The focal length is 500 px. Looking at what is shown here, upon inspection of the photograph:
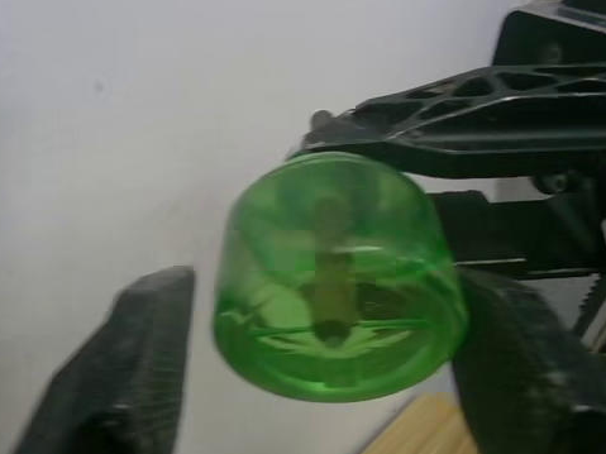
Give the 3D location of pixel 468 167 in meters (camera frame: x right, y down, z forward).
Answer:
(0.031, -0.011, 0.096)

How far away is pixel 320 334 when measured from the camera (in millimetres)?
85

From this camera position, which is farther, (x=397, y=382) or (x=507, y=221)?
(x=507, y=221)

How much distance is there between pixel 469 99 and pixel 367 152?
0.023 metres

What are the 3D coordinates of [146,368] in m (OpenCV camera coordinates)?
(-0.022, 0.019, 0.066)

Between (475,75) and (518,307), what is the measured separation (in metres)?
0.054

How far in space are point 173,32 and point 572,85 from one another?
0.169 metres

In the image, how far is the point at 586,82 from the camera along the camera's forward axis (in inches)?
4.03

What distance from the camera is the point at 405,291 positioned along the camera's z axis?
0.083 metres

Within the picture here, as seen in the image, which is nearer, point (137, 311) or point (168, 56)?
point (137, 311)

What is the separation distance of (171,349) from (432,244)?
0.047 meters

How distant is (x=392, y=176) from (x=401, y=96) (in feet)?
0.071

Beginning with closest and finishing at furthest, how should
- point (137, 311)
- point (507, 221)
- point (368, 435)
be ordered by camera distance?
point (137, 311), point (507, 221), point (368, 435)

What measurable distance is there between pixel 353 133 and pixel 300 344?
1.64 inches

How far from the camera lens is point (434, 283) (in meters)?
0.083

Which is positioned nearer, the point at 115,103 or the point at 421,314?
the point at 421,314

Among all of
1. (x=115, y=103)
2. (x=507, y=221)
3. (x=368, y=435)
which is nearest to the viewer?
(x=507, y=221)

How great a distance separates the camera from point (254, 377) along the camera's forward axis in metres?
0.087

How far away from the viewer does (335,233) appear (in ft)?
0.278

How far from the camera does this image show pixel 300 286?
8.2 centimetres

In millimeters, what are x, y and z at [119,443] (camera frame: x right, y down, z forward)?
(-23, 27, 59)

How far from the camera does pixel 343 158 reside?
0.323ft

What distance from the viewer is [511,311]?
80mm
